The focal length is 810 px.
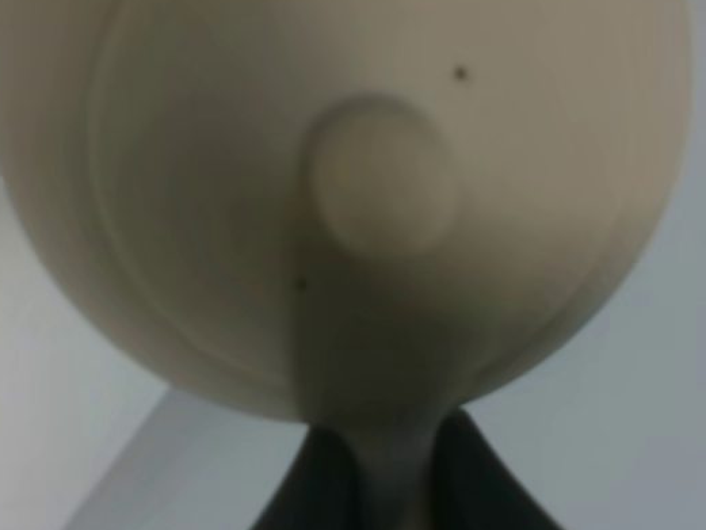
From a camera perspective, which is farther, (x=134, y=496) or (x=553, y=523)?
(x=134, y=496)

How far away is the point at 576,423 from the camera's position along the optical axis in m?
0.270

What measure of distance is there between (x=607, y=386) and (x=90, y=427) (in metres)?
0.202

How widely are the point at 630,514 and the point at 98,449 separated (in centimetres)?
21.8

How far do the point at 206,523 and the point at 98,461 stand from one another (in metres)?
0.057

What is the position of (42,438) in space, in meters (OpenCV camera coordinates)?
(-0.117, 0.065, 0.311)

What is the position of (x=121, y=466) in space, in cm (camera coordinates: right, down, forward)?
(-10.9, 9.5, 38.9)

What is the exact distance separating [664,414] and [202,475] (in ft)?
0.679

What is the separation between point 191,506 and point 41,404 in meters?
0.119

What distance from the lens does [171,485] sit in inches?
15.18

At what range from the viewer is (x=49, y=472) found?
13.41 inches

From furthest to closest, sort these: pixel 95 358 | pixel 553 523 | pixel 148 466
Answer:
pixel 148 466
pixel 95 358
pixel 553 523

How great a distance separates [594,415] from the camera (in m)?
0.268

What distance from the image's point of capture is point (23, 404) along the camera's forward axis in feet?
0.918

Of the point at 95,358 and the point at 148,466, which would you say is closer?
the point at 95,358

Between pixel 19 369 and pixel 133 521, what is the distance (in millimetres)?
166

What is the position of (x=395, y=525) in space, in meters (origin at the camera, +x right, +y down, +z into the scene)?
(0.005, 0.033, 0.106)

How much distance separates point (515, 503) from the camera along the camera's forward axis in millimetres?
90

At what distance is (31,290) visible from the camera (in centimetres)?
23.1

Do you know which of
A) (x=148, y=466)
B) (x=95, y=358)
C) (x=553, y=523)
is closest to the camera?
(x=553, y=523)

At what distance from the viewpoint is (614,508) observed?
10.91 inches

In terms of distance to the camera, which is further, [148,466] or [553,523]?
[148,466]

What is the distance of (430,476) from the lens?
10.8 cm
